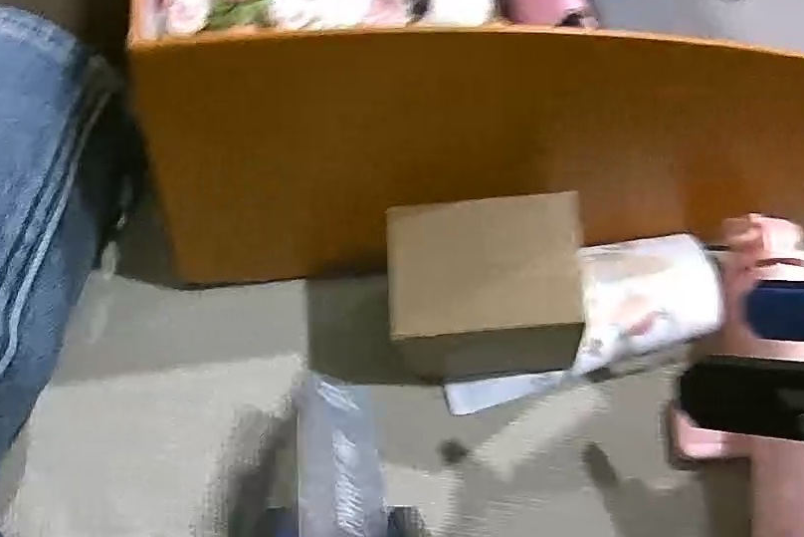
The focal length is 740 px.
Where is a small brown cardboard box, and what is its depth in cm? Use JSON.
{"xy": [486, 280], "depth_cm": 22.7}
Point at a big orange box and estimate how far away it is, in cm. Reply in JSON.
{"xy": [287, 140], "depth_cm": 23.1}
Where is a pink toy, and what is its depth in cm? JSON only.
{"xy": [762, 248], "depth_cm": 26.1}
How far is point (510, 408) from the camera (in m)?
0.279
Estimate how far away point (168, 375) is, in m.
0.280
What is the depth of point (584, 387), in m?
0.284
